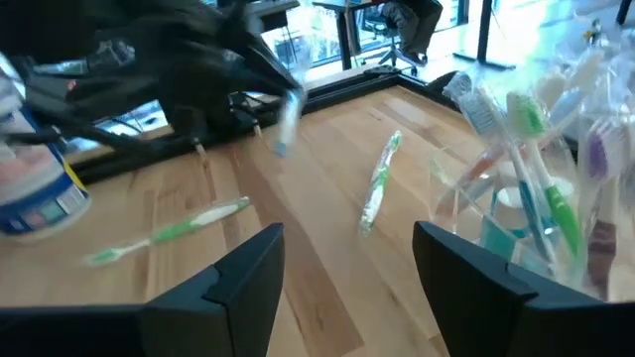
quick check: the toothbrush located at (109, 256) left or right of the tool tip Left.
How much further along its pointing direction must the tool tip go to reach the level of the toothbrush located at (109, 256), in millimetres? Around 222 mm.
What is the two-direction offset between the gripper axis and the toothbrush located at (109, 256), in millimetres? Left: 263 mm, down: 162 mm.
